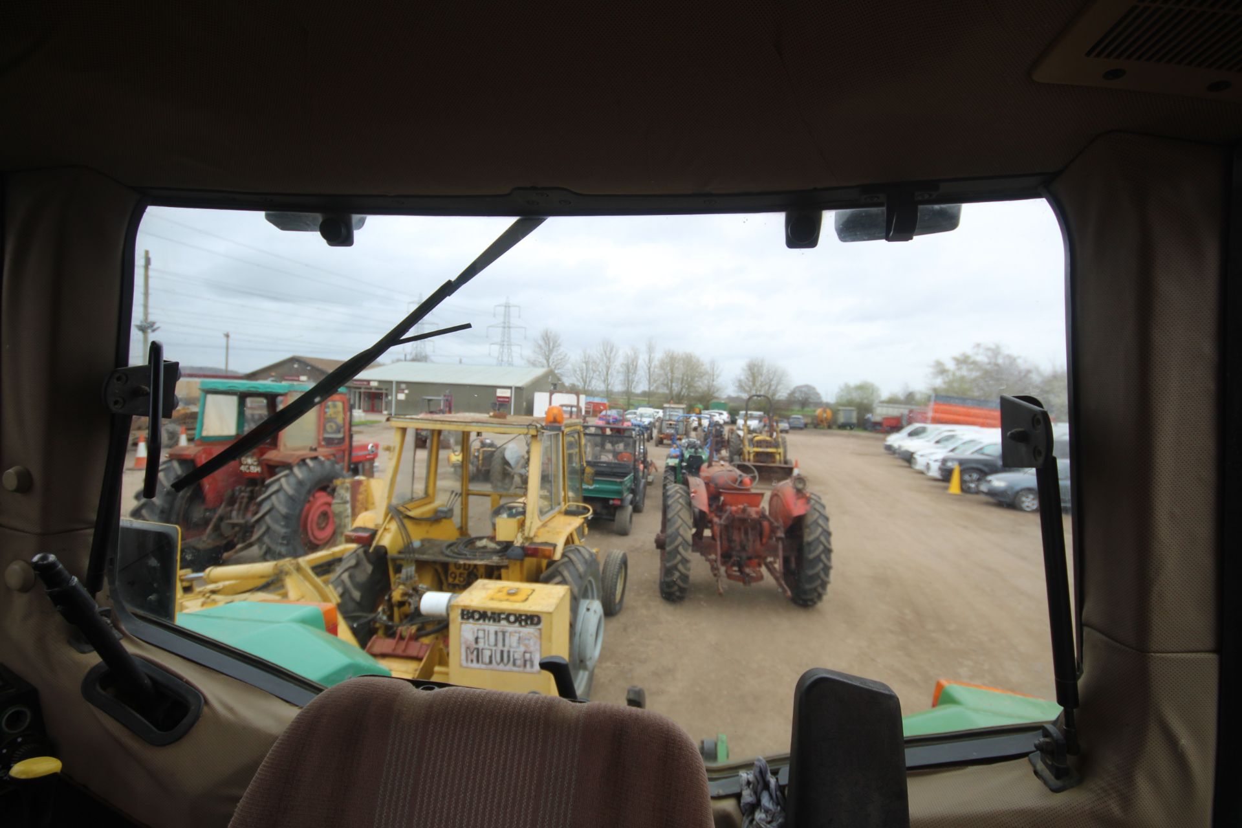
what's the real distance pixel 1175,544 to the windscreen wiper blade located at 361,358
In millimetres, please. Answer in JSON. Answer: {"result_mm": 880}
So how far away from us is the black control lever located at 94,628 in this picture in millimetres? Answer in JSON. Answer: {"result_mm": 692}
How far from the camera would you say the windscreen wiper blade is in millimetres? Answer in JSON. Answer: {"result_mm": 753}
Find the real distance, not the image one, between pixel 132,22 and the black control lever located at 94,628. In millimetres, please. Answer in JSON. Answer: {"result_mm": 618}
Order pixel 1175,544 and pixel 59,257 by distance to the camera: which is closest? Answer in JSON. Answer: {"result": "pixel 1175,544"}
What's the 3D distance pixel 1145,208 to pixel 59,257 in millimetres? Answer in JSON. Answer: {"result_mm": 1229}
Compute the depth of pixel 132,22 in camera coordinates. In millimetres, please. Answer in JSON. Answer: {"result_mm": 561}
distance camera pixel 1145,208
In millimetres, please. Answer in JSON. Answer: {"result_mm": 616}
